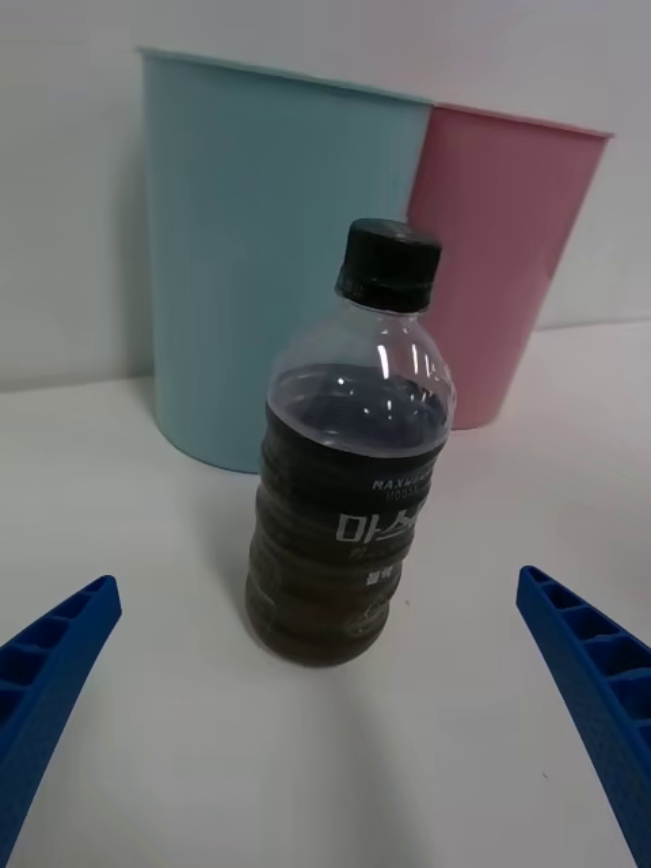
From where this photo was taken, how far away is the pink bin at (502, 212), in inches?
13.2 in.
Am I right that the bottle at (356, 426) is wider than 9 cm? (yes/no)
No.
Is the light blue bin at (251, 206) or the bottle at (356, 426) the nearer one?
The bottle.
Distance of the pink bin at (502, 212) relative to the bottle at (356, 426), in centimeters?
23.9 cm.
